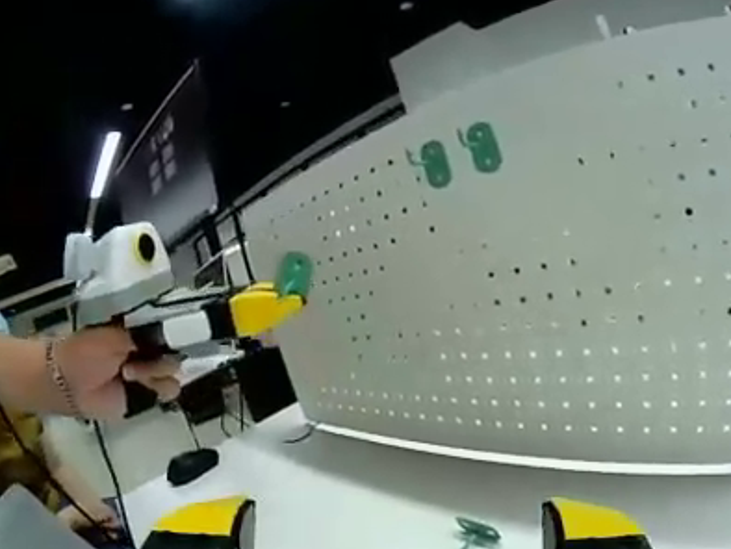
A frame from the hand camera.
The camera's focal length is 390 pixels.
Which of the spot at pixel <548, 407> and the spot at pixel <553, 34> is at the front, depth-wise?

the spot at pixel <548, 407>

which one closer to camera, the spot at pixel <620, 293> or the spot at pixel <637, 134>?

the spot at pixel <637, 134>

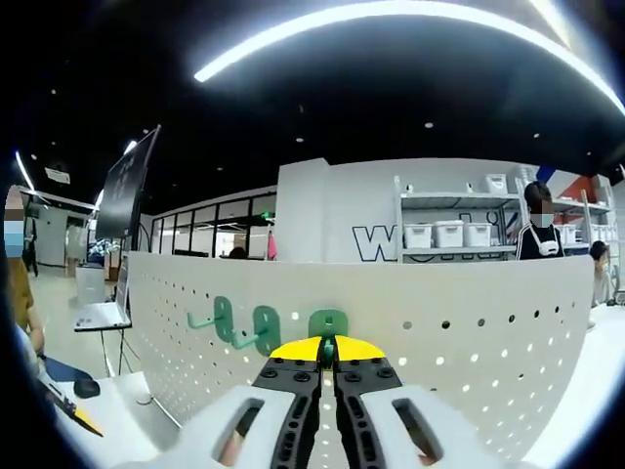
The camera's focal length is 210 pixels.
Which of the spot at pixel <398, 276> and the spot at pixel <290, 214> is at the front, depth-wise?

the spot at pixel <398, 276>

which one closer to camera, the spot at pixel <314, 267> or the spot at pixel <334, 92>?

the spot at pixel <314, 267>

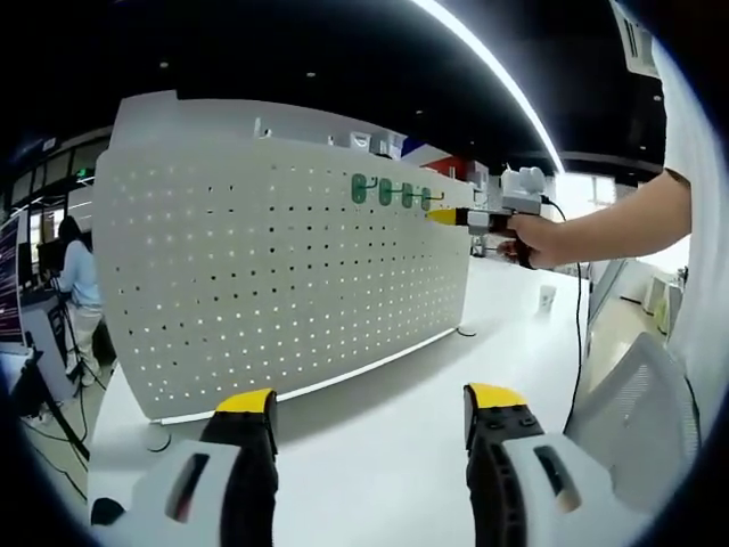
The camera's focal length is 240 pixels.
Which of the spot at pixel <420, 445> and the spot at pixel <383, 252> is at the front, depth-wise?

the spot at pixel <420, 445>

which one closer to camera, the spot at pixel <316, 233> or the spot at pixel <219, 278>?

the spot at pixel <219, 278>

